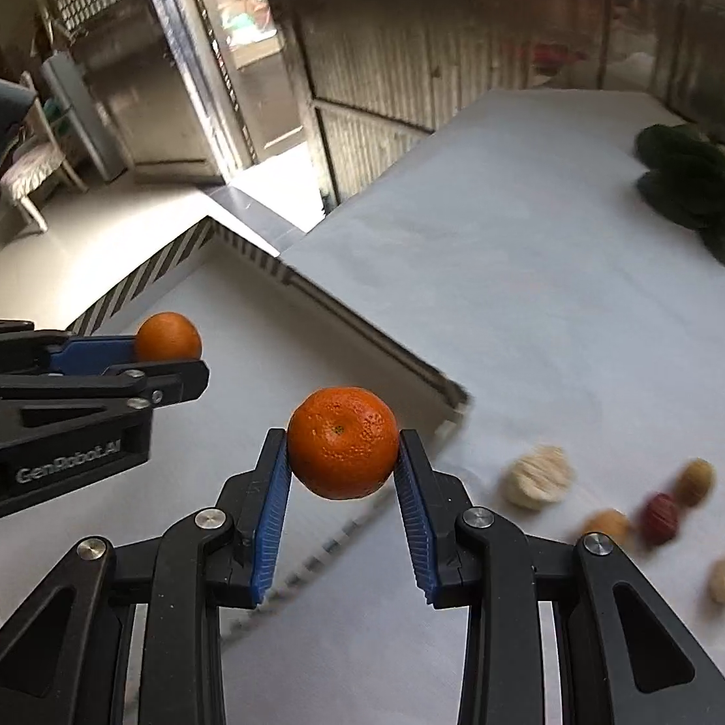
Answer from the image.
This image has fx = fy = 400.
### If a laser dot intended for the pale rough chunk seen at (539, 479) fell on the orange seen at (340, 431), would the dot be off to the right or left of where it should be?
left

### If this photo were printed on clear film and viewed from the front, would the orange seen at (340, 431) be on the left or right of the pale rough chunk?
left

